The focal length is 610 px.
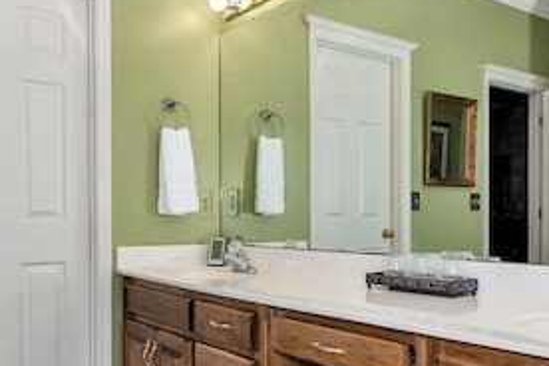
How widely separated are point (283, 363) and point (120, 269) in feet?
3.79

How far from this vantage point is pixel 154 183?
2.89 m

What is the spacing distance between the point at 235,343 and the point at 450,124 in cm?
100

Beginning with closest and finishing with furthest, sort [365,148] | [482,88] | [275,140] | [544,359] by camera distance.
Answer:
1. [544,359]
2. [482,88]
3. [365,148]
4. [275,140]

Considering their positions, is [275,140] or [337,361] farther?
[275,140]

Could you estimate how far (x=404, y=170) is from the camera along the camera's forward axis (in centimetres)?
220

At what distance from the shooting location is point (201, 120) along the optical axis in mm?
3063

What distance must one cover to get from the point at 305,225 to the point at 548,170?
1077 mm

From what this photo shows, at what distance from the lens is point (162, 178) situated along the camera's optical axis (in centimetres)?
285

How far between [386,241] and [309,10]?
105 centimetres

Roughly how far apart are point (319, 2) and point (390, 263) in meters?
1.13

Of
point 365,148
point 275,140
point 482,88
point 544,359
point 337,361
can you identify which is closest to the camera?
point 544,359

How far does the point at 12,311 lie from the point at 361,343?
5.56 feet

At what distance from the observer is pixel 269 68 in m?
2.86

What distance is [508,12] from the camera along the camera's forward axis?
75.1 inches

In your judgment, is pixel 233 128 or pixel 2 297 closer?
pixel 2 297

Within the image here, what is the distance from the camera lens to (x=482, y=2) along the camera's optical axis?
2001 millimetres

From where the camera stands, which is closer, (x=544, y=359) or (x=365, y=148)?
(x=544, y=359)

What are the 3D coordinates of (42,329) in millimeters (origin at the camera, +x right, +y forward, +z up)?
(-1011, 2620, -642)

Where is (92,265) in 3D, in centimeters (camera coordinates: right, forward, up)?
(-82, 272, -38)

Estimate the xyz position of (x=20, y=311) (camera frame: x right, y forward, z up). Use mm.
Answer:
(-1083, 2571, -552)

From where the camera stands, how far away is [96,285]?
2.70 m

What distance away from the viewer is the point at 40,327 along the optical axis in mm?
2617
